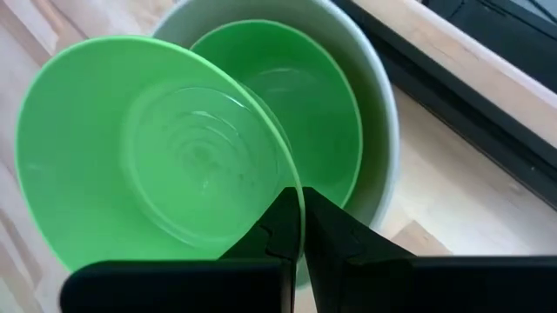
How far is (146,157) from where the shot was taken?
0.463 feet

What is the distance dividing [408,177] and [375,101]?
82 mm

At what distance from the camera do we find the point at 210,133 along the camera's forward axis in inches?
5.18

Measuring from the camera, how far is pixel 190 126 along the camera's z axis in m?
0.133

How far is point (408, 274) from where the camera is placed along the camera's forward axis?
0.037 m

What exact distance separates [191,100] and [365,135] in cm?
7.9

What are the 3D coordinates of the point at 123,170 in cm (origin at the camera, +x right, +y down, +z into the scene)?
(-7.8, 0.7, 14.2)

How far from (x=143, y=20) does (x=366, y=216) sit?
249 millimetres

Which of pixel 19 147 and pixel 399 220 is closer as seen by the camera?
pixel 19 147

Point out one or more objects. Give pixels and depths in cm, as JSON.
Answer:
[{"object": "green bowl", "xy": [313, 105], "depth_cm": 15.7}]

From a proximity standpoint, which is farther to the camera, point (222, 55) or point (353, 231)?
point (222, 55)

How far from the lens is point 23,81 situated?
327 mm

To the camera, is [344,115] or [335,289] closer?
[335,289]

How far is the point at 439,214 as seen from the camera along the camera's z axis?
0.551 ft

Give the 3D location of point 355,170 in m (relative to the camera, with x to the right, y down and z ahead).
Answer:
(0.036, 0.007, 0.132)

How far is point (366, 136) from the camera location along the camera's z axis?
0.417 feet

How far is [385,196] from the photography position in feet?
0.356

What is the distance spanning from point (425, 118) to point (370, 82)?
77 millimetres
